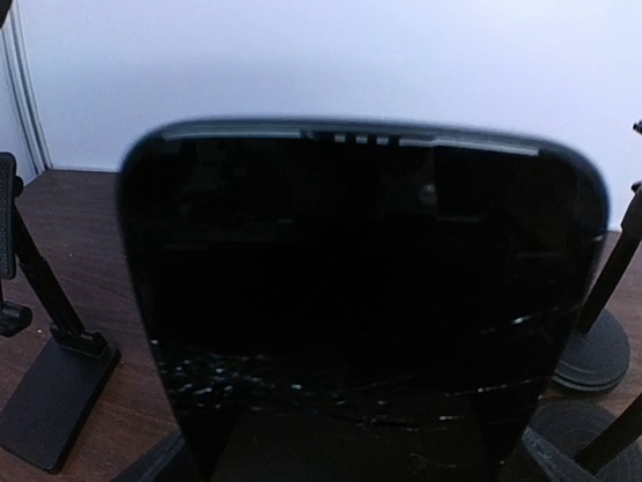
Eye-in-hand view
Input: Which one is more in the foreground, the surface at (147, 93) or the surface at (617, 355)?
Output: The surface at (617, 355)
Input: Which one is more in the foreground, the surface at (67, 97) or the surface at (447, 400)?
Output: The surface at (447, 400)
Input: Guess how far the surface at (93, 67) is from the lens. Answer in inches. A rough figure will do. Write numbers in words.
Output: Nineteen inches
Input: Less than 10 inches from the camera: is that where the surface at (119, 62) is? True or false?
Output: False
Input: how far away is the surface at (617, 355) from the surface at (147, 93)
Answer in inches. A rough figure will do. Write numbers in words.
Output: Twenty-four inches
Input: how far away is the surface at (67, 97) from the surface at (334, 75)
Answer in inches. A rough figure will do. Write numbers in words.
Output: Seventeen inches
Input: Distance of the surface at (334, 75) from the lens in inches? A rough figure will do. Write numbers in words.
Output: Seventeen inches
